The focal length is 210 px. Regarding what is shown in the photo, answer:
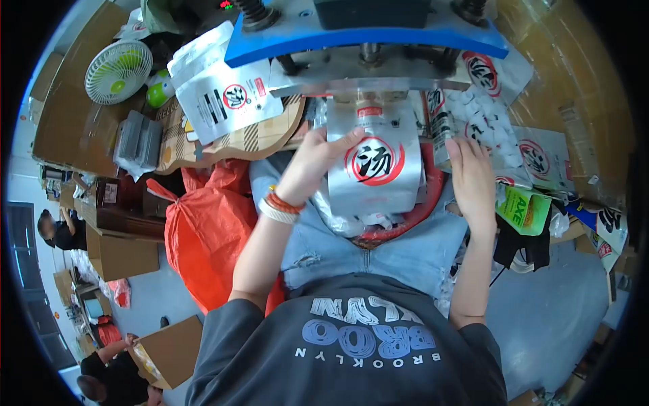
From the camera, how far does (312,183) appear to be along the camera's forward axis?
0.864ft

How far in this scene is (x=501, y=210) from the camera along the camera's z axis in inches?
13.33

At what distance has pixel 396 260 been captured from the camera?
0.45m

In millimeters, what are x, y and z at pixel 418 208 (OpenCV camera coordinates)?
(261, 26, 548)

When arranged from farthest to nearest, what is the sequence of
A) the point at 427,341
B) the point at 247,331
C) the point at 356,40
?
the point at 247,331
the point at 427,341
the point at 356,40

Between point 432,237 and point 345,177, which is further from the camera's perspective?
point 432,237

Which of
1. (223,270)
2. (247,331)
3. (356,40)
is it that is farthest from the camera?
(223,270)

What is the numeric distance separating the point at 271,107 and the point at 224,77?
122mm

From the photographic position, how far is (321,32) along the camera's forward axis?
0.11 m

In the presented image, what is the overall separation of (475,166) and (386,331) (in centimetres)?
24.7

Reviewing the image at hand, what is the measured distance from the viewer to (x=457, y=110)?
28.2cm

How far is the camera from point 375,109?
27.2cm

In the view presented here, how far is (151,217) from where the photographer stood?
1201 millimetres

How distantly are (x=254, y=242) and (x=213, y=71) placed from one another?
33.8cm

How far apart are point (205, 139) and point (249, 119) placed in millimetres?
106

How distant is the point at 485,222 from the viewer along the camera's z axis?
20.5cm

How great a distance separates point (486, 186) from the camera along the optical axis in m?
0.21

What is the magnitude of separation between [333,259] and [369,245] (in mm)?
127

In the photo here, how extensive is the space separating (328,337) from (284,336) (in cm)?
5.7

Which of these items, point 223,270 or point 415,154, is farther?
point 223,270

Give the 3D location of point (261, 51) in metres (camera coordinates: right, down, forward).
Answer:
(-0.049, -0.112, 0.122)

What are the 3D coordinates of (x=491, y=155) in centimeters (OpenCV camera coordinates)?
(29.2, -7.8, 27.6)
